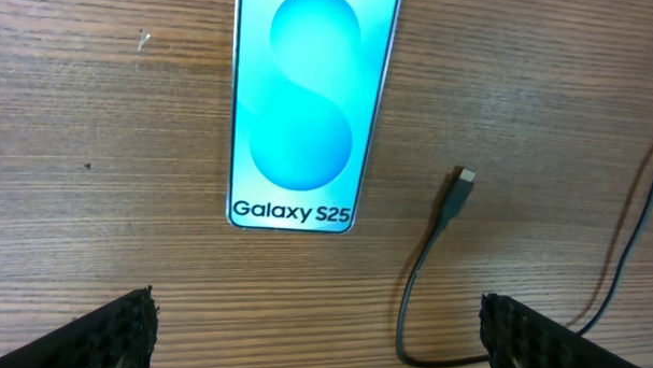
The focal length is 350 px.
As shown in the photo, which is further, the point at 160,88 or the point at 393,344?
the point at 393,344

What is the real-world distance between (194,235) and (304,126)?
89mm

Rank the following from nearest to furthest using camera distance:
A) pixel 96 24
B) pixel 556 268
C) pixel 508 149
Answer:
pixel 96 24 → pixel 508 149 → pixel 556 268

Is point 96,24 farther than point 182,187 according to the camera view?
No

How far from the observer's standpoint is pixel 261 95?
0.534 feet

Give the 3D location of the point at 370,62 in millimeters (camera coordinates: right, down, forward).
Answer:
(21, -57, 164)

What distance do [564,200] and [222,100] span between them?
22.4 centimetres

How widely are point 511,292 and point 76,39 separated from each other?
0.305 m

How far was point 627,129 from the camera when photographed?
21.5cm

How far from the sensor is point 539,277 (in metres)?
0.256

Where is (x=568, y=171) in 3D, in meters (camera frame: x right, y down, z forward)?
(0.154, -0.008, 0.221)

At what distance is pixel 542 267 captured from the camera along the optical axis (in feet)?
0.830

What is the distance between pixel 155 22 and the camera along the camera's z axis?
0.152 metres

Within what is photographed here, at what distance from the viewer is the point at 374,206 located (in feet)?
0.682

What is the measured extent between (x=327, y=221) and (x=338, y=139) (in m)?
0.048

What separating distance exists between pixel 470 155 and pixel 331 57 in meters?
0.102

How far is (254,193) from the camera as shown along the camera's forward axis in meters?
0.183

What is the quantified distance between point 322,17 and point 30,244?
0.623ft

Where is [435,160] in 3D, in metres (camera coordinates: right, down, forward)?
(0.063, -0.013, 0.202)

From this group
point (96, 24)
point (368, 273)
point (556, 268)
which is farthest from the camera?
point (556, 268)

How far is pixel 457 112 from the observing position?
0.192 meters

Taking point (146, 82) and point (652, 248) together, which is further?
point (652, 248)

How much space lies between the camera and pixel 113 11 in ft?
0.484
